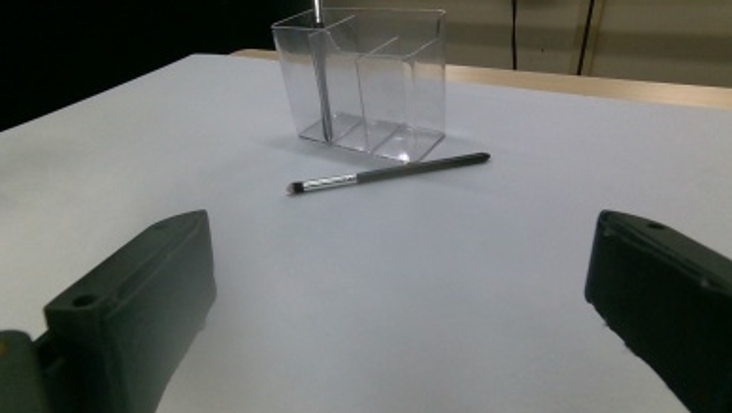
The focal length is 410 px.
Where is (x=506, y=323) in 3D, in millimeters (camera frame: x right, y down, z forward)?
(67, 56, 198)

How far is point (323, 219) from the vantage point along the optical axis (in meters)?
0.279

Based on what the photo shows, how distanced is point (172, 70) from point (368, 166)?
1.445 feet

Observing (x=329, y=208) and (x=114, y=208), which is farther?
(x=114, y=208)

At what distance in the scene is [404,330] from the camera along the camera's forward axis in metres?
0.202

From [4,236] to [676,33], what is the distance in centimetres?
153.3

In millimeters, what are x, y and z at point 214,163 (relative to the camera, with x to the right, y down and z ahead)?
(-135, -39, 361)

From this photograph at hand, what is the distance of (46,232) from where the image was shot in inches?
12.01

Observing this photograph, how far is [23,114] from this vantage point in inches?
28.98

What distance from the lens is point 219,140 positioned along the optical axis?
1.302 feet

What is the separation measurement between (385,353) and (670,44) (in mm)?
1429

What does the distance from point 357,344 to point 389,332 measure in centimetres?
1.7

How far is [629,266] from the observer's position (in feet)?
0.264

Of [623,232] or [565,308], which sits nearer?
[623,232]

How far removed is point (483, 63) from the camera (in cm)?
148.9

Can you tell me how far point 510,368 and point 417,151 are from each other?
0.177m

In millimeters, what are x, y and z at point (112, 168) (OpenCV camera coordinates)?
(-237, -35, 378)

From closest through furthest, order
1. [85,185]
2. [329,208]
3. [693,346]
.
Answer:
[693,346], [329,208], [85,185]

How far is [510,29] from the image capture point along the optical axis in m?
1.381

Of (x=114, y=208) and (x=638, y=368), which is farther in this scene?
(x=114, y=208)

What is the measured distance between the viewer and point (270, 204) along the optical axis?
0.300m

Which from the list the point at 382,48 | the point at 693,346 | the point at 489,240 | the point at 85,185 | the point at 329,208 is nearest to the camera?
the point at 693,346

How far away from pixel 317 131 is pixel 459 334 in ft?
0.733
